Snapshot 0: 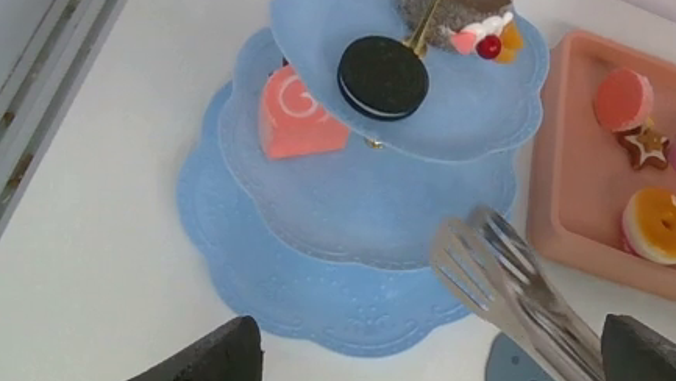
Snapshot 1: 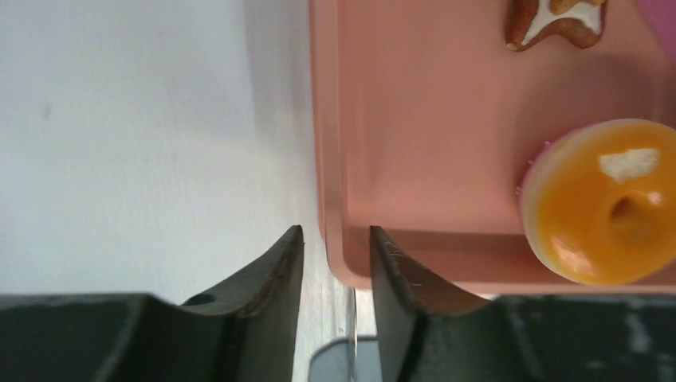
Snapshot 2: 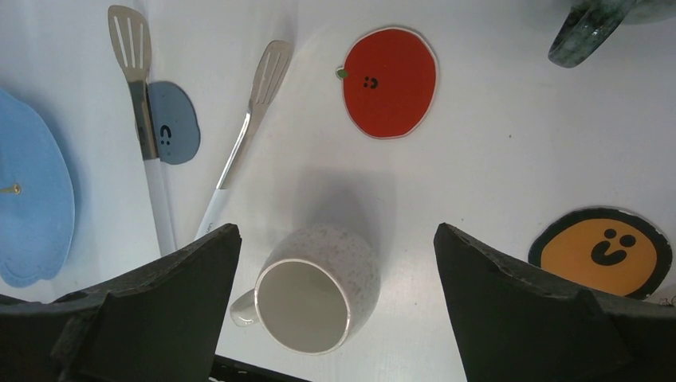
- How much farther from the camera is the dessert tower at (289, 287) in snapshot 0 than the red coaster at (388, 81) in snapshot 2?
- 21.6 cm
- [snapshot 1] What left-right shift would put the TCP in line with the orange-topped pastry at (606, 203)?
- Right: 10.5 cm
